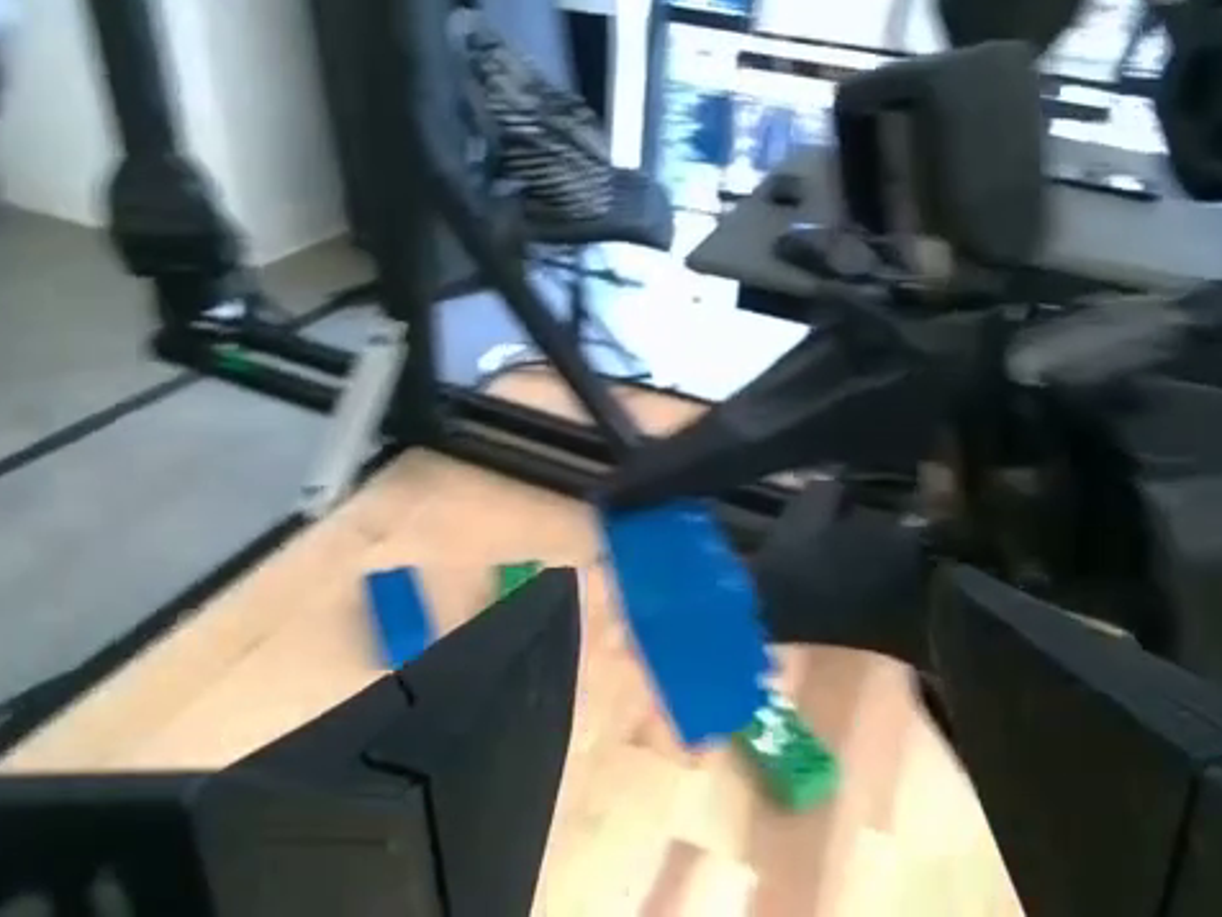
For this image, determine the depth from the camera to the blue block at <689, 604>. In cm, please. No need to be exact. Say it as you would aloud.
Fifteen centimetres.
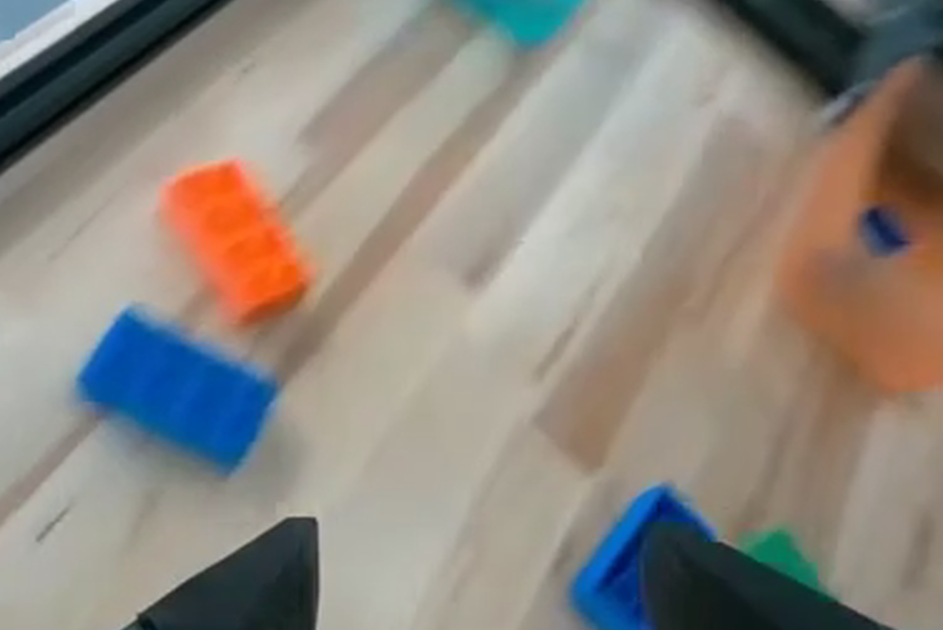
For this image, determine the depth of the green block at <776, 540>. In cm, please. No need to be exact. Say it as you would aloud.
Thirty-six centimetres.
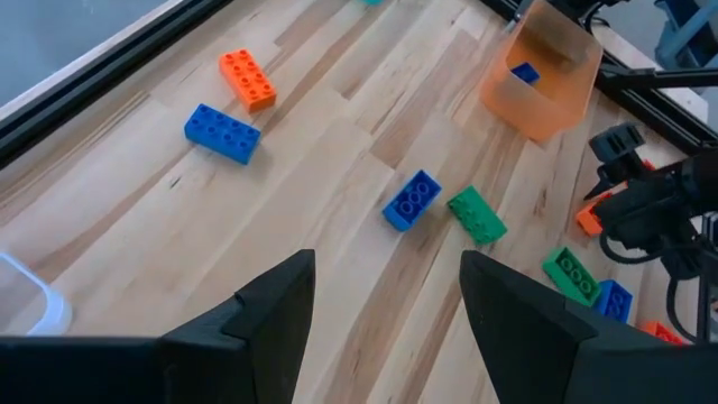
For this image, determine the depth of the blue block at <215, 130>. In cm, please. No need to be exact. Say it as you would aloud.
Thirty-four centimetres.
